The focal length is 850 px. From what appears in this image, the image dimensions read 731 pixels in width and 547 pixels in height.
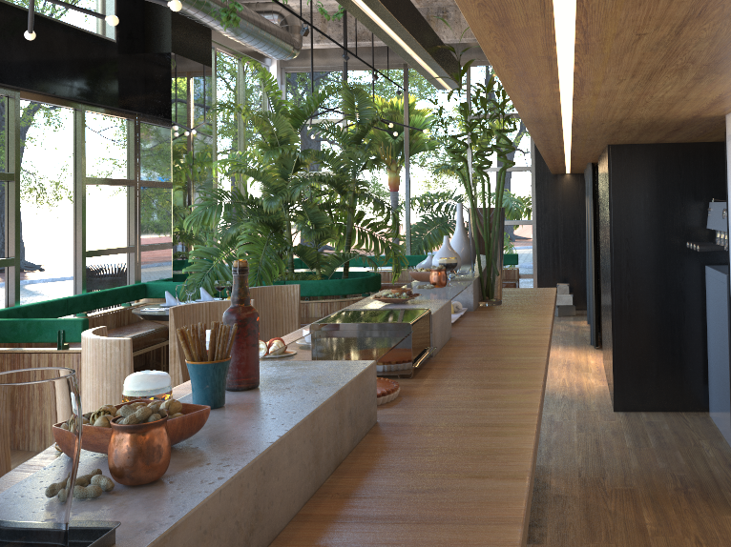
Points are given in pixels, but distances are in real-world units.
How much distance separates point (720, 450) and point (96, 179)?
623 cm

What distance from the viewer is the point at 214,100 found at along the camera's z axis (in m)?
11.2

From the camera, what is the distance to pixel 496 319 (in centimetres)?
393

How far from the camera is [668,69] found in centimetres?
266

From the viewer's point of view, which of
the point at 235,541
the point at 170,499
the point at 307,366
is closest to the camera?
the point at 170,499

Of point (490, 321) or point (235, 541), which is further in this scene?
point (490, 321)

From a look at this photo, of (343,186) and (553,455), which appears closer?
(553,455)

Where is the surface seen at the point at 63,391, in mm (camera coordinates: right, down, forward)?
(-315, 121, 977)

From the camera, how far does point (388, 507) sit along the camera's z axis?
5.14 feet

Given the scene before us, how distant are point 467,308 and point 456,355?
4.01 feet

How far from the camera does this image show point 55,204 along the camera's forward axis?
811 cm

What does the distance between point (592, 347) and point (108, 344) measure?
6.76 m

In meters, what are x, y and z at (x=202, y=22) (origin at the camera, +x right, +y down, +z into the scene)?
(-1.66, -2.56, 8.74)

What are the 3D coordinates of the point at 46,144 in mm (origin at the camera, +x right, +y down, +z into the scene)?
(-2808, -1167, 7937)

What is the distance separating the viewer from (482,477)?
169 cm

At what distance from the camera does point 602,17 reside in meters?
1.91

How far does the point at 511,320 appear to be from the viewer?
388 cm

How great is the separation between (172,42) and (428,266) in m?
5.79

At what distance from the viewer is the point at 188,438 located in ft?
4.99

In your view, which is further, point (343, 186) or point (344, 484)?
point (343, 186)

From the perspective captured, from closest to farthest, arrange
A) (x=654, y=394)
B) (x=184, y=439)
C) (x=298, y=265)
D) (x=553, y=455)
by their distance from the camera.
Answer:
(x=184, y=439) < (x=553, y=455) < (x=654, y=394) < (x=298, y=265)

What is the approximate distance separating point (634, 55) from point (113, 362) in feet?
7.15

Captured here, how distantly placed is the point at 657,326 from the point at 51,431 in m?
5.83
